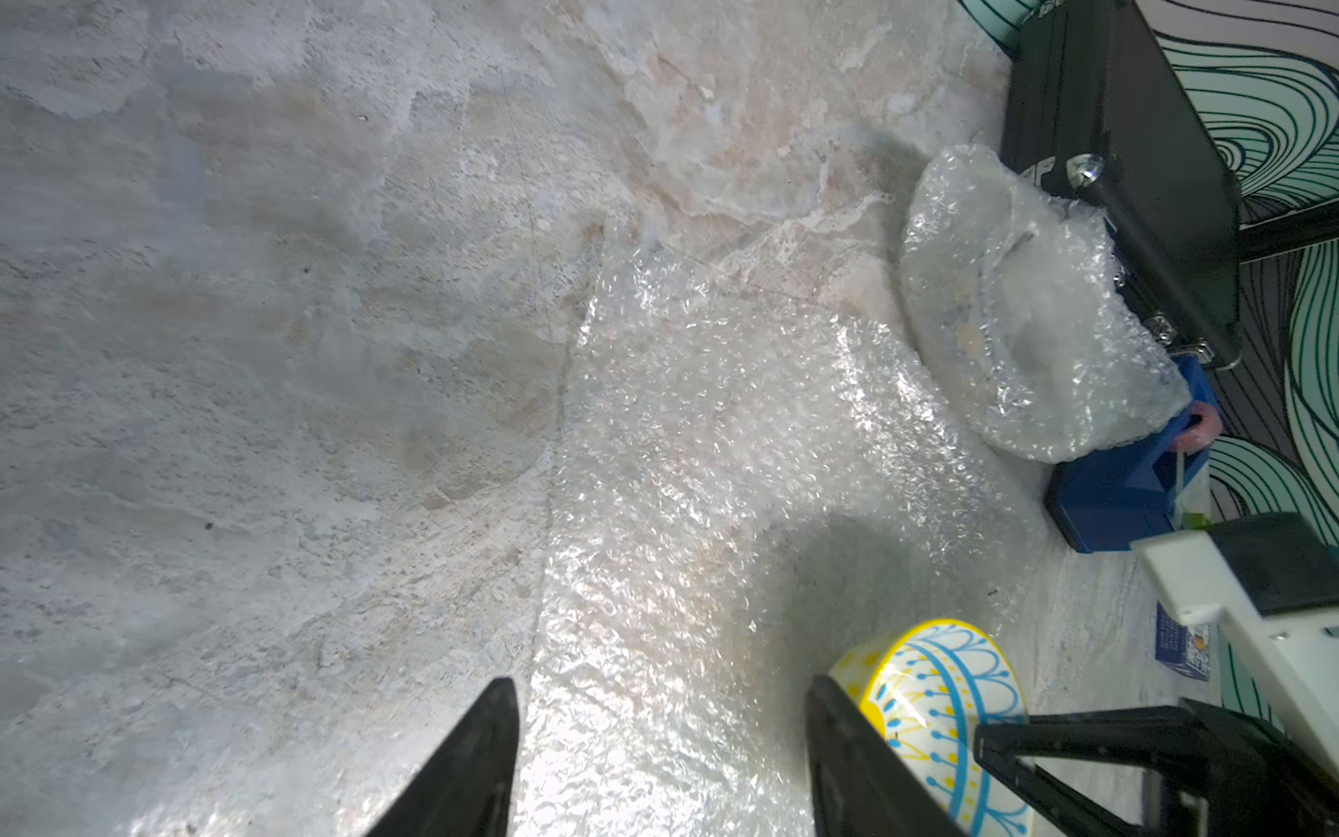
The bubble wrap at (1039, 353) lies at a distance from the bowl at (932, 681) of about 167 mm.
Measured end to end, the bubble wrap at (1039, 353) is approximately 172 mm.
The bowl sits 240 mm from the camera.
